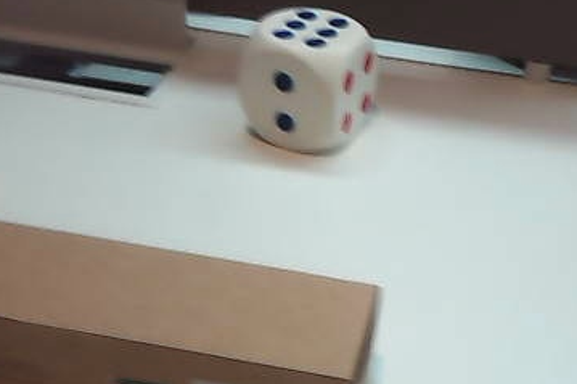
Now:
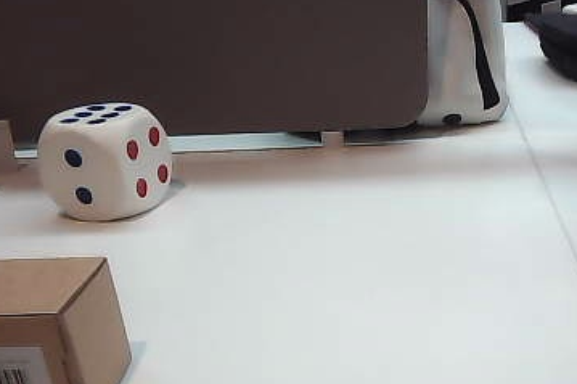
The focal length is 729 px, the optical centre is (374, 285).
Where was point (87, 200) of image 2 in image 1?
[286, 126]
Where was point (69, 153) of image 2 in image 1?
[280, 76]
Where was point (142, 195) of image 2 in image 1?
[345, 130]
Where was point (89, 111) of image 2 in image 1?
[300, 20]
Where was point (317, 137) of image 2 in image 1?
[520, 65]
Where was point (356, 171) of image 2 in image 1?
[567, 125]
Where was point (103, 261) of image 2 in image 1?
[373, 291]
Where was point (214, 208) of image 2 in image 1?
[416, 154]
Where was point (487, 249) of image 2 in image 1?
out of view
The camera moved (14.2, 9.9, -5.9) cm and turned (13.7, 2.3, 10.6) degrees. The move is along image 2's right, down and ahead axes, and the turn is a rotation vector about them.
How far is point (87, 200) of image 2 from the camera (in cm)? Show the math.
Same point in image 1: (286, 126)
Lens distortion: small
Without the rotation = (286, 126) rotated by (-13.7, -2.3, -10.6) degrees = (247, 323)
Disparity in x = 247 - 87 = 160 px
Pixels from centre = 247 - 374 = -127 px
Depth = (focal length · move right - pixels from centre · move ahead) / disparity = (729 · 14.2 - (-127) · (-5.9)) / 160 = (10351.8 - 749.3) / 160 = 9602.5 / 160 = 60.0 cm
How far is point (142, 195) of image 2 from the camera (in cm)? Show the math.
Same point in image 1: (345, 130)
Lens distortion: small
Without the rotation = (345, 130) rotated by (-13.7, -2.3, -10.6) degrees = (305, 316)
Disparity in x = 305 - 142 = 163 px
Pixels from centre = 305 - 374 = -69 px
Depth = (focal length · move right - pixels from centre · move ahead) / disparity = (729 · 14.2 - (-69) · (-5.9)) / 163 = (10351.8 - 407.1) / 163 = 9944.7 / 163 = 61.0 cm
